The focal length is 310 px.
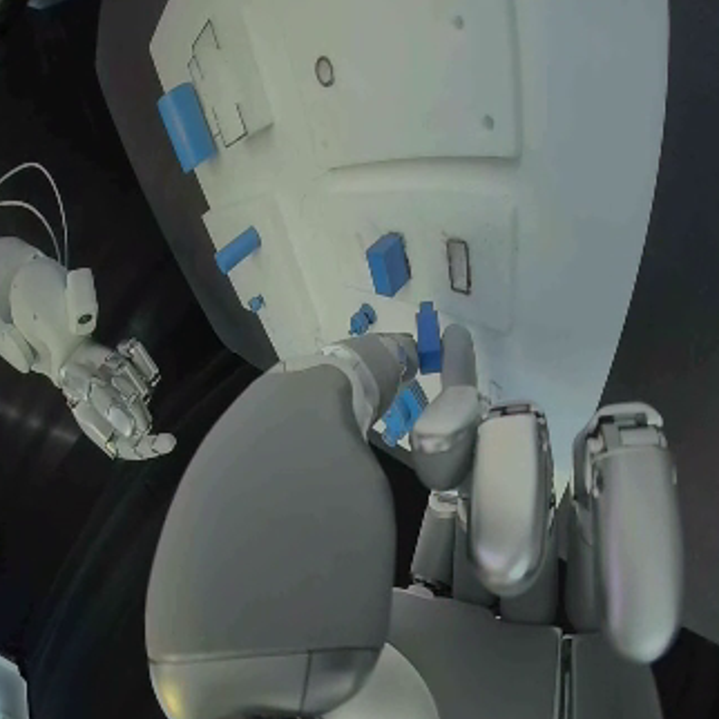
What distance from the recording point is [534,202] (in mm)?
103

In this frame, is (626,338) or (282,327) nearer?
(626,338)

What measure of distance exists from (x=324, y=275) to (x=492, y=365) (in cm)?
13.4

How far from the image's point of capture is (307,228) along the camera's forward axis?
8.41 inches

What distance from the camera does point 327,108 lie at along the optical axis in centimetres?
13.8

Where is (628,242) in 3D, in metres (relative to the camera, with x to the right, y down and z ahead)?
(0.096, -0.039, 0.082)

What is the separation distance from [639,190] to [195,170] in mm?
353

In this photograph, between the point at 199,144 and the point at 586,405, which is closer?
the point at 586,405

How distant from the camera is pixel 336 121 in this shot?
0.140 metres

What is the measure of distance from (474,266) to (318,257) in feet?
0.415

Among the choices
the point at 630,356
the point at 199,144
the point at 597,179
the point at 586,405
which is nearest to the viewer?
the point at 597,179

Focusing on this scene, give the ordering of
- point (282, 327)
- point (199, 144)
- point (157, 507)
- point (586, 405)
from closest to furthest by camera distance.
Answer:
1. point (586, 405)
2. point (199, 144)
3. point (282, 327)
4. point (157, 507)

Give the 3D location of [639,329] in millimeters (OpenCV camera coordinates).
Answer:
(116, -15, 95)

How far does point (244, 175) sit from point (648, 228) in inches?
10.14

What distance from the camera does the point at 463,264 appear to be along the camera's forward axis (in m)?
0.137

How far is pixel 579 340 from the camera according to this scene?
11.8 cm

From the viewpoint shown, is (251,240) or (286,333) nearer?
(251,240)

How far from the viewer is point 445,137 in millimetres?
109

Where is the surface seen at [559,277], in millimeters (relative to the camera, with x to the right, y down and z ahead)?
(83, -31, 111)

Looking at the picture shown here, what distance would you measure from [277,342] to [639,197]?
1.190 ft

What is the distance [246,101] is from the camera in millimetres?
161

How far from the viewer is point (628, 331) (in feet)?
0.325

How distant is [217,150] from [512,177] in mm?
235
